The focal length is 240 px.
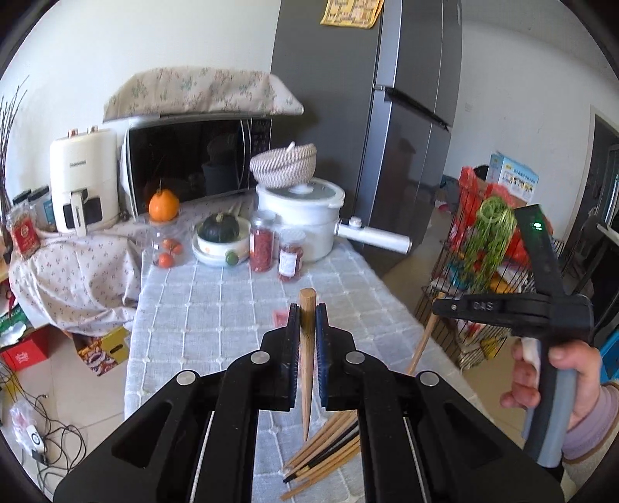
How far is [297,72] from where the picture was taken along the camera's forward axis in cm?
75.9

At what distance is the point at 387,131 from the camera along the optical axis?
0.621 metres

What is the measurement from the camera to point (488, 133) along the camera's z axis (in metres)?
1.897

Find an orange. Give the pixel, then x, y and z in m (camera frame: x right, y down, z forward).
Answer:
(163, 206), at (-0.347, -0.111, 0.486)

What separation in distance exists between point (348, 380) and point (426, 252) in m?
1.616

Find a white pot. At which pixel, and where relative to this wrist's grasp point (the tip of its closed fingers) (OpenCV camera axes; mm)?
(306, 217), offset (-7, -120, 436)

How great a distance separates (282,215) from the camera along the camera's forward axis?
566 mm

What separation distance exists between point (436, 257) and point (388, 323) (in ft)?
3.889

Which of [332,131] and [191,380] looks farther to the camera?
[332,131]

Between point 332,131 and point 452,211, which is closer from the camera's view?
point 332,131

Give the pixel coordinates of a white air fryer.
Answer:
(83, 186)

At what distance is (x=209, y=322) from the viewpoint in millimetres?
441

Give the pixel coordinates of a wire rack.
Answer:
(468, 248)

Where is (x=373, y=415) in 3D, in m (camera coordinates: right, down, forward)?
(0.017, 0.043, 0.051)

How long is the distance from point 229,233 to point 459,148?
113.03 inches

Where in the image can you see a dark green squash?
(221,228)

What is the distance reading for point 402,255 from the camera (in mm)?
1271

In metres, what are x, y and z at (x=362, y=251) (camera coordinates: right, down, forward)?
(0.192, -0.006, 0.845)

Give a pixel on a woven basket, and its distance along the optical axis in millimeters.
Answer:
(284, 165), 544 millimeters

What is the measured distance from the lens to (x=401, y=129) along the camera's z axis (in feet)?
2.200

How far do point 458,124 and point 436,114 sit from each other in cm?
200.1

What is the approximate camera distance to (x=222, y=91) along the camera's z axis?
0.517 metres

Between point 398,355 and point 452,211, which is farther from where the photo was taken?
point 452,211
